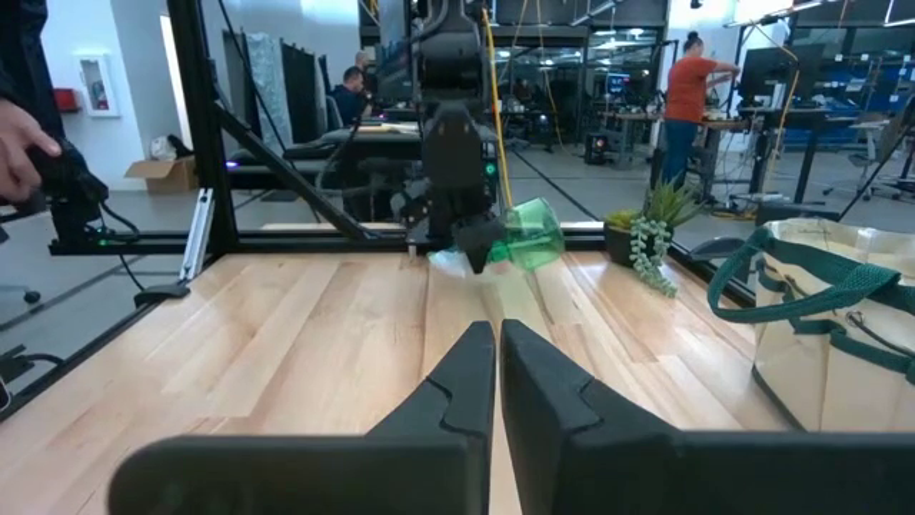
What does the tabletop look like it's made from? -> It looks like it's made of light-coloured wood.
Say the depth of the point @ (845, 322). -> 0.284 m
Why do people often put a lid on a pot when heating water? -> A lid traps heat and steam, so the water boils sooner.
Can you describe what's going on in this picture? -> A robot gripper reaches over a light wooden table, with another dark robot arm at the far side next to a see-through green container. A potted plant and a cream bag with green trim sit on the right. Behind the table is a large workspace with desks, equipment and a few people.
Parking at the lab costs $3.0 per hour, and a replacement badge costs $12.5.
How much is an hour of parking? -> An hour of parking is $3.0.
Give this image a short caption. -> Robot arms at a workshop table
